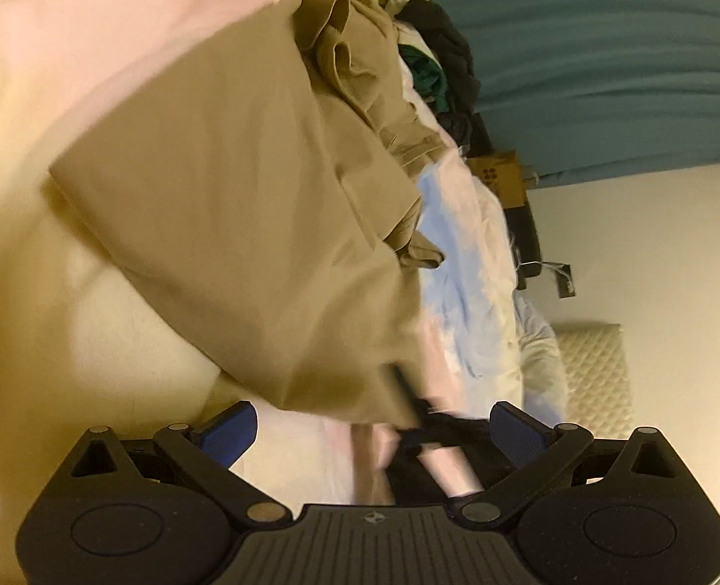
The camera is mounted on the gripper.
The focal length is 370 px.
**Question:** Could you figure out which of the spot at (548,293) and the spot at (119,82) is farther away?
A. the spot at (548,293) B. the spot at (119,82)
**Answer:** A

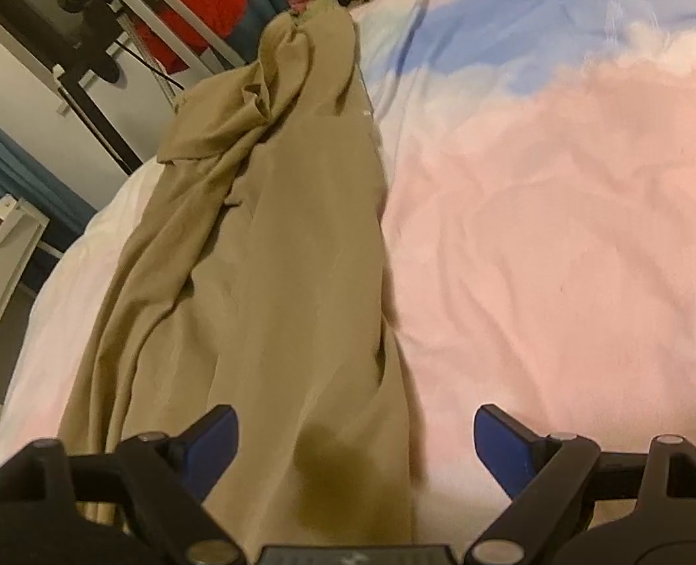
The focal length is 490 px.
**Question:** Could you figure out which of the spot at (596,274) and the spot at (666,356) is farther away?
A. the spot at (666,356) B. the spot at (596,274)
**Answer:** B

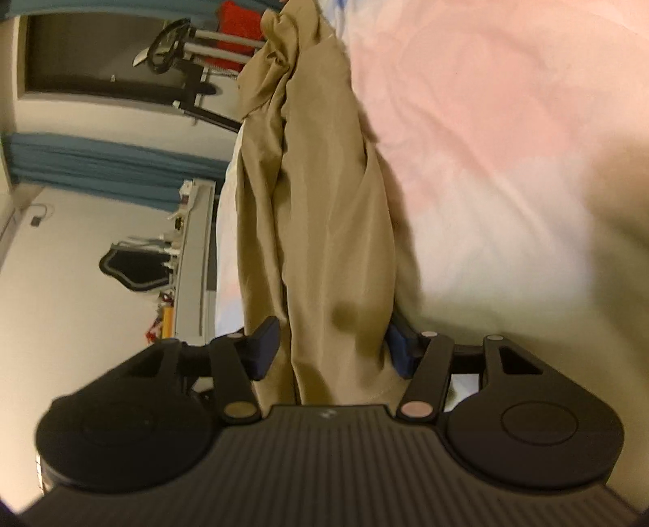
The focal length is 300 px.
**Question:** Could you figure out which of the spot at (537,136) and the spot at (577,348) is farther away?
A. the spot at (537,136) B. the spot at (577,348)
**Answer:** A

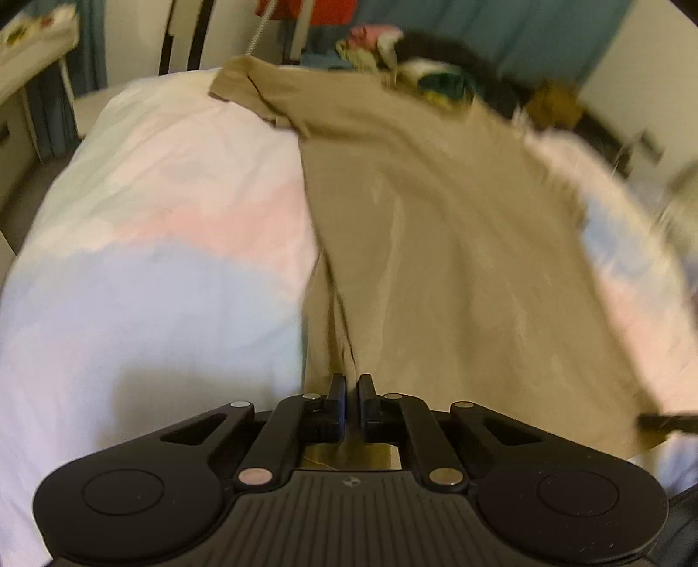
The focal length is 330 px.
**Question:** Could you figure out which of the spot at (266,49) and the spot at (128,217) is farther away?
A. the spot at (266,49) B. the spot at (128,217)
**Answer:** A

